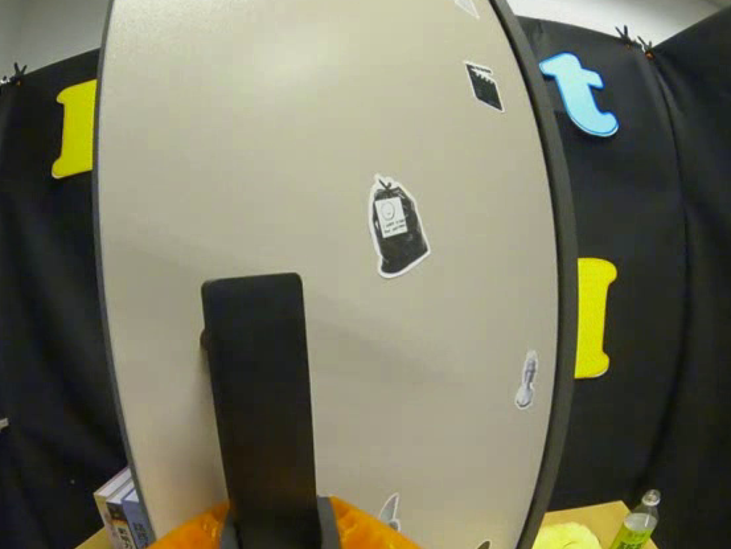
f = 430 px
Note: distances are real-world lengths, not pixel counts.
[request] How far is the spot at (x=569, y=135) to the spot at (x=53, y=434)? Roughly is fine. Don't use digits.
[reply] One thousand four hundred forty-one millimetres
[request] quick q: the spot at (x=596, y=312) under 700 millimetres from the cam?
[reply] No
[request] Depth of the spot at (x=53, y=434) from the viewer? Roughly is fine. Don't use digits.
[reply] Seven hundred fifty-nine millimetres
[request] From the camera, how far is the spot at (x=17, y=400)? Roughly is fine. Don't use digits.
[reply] Seven hundred thirty-six millimetres
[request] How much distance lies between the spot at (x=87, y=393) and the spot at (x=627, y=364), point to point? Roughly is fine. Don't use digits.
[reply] One thousand two hundred fifty-one millimetres
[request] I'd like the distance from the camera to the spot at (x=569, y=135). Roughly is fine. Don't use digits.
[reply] Eight hundred sixty-nine millimetres
